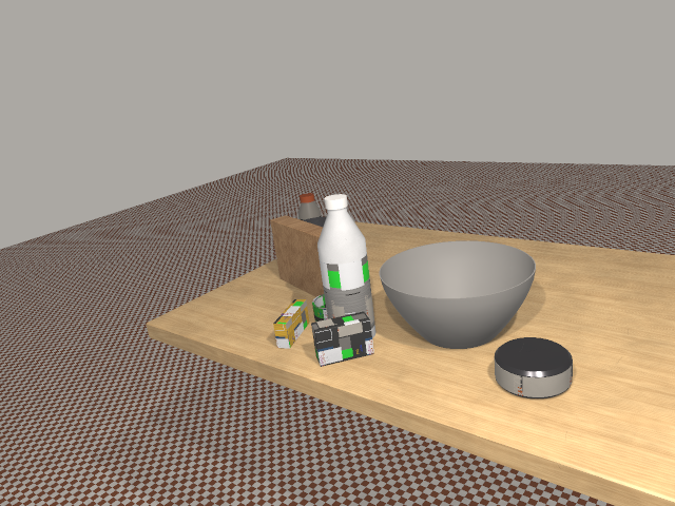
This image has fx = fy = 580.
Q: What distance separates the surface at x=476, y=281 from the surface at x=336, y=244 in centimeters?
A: ~23.4 centimetres
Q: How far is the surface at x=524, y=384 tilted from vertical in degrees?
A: ~0°
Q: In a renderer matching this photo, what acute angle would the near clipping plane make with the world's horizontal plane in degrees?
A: ~71°
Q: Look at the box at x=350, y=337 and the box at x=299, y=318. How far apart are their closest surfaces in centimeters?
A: ~5.0 centimetres
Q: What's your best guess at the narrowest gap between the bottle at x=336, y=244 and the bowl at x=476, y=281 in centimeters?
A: ~1.5 centimetres
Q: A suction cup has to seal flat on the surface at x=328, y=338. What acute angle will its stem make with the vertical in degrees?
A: ~90°
